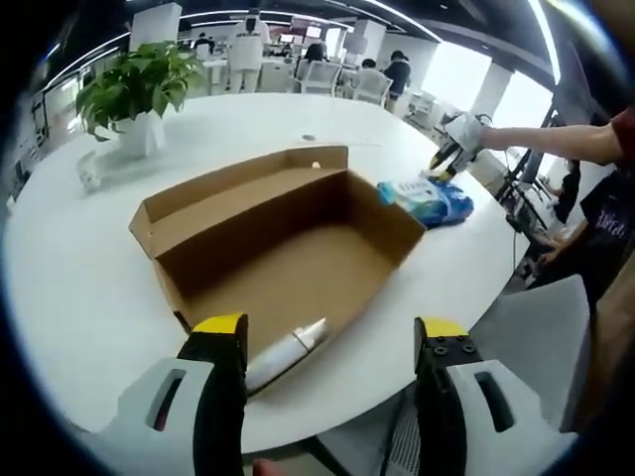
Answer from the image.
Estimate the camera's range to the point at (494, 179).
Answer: Around 166.8 centimetres.
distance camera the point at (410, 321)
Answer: I'd say 26.5 centimetres.
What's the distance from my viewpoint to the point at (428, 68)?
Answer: 369.3 centimetres from the camera.
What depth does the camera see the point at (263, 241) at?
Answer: It's about 27.4 centimetres away.
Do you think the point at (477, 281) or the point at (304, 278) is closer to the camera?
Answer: Going with the point at (304, 278).
